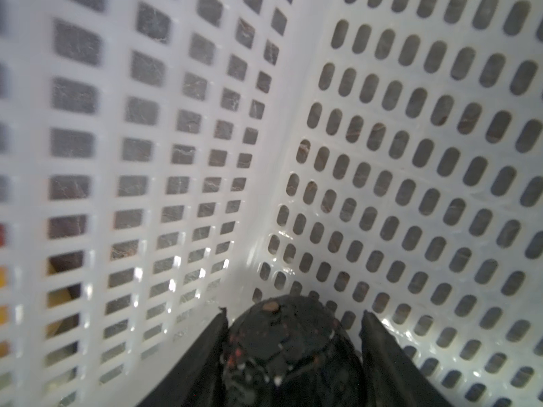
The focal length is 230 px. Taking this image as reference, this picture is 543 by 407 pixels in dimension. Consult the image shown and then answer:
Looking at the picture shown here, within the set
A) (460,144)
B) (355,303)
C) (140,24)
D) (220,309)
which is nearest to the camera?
(140,24)

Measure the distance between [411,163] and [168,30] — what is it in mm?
92

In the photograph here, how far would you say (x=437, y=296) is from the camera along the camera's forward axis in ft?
0.310

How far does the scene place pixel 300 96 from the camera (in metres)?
0.101

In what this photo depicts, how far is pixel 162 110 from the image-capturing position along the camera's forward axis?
7.0 cm

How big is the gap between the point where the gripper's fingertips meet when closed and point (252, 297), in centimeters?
4.6

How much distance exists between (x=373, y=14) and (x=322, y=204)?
0.076 metres

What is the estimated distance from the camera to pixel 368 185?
0.096 m

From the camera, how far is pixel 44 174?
58 mm

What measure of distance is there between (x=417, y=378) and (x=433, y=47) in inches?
4.04

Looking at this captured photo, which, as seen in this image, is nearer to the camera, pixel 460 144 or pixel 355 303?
pixel 460 144

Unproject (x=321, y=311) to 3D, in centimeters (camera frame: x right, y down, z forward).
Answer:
(2.0, 3.8, 8.6)

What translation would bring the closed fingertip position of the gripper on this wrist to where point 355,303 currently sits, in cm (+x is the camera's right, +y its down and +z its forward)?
(3.3, -0.2, 1.5)

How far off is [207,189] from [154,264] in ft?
0.106

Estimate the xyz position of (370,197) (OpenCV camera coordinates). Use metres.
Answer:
(0.044, -0.002, 0.097)

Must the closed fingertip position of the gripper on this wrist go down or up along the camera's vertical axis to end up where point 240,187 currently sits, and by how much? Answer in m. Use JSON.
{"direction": "up", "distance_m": 0.054}

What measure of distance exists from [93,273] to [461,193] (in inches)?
5.10

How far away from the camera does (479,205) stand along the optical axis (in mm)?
80

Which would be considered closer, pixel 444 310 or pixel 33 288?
pixel 33 288

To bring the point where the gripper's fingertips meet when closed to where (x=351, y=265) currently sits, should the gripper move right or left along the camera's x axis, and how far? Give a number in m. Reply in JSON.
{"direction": "right", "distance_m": 0.030}

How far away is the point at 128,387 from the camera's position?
4.13 inches

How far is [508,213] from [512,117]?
32 millimetres

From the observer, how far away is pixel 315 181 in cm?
10.7

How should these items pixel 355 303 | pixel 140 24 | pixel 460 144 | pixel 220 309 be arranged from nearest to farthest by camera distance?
pixel 140 24 < pixel 460 144 < pixel 355 303 < pixel 220 309

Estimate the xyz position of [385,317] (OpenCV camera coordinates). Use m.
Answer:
(0.055, 0.051, 0.106)

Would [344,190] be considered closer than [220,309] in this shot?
Yes

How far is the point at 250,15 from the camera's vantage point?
7.7cm
